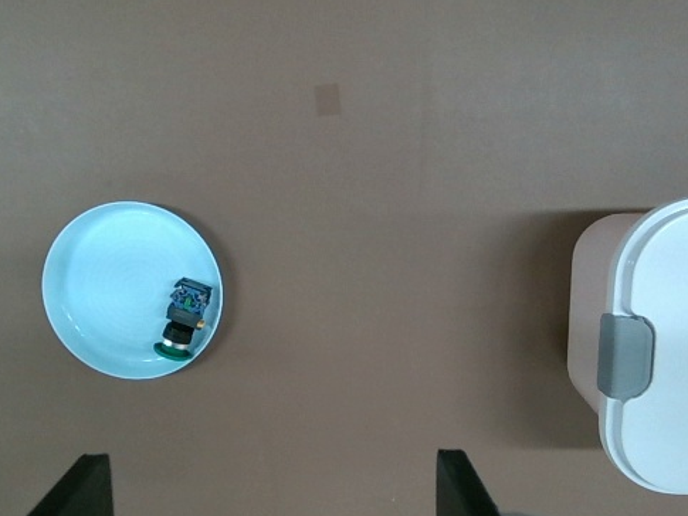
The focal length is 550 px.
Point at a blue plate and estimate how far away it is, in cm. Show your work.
Position in the image: (119, 255)
Opposite edges: (43, 290), (222, 290)
Apparent size = 222 - 43 = 179 px
Physical size ≈ 18.3 cm
Depth = focal length × physical size / apparent size = 550 × 18.3 / 179 = 56.2 cm
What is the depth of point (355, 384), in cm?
58.3
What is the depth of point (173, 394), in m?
0.59
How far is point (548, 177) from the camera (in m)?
0.54
